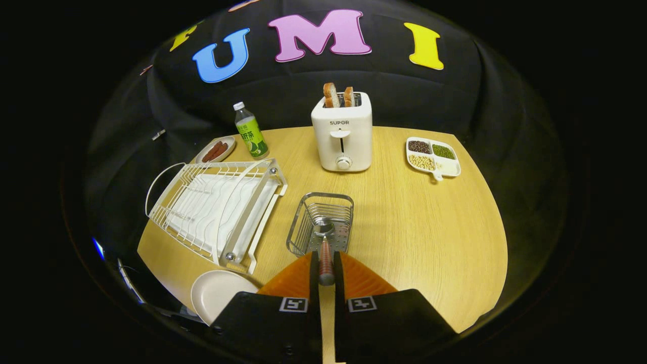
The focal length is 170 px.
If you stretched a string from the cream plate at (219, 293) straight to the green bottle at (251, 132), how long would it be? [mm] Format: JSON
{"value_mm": 455}
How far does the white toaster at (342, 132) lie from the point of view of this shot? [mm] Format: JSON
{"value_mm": 285}
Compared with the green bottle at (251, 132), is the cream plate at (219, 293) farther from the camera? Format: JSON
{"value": false}
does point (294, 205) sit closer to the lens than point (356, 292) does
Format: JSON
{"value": false}
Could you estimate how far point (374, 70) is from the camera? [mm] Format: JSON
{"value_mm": 427}
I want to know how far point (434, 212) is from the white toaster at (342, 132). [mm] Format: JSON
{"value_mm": 245}
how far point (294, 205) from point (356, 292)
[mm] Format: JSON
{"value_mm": 271}
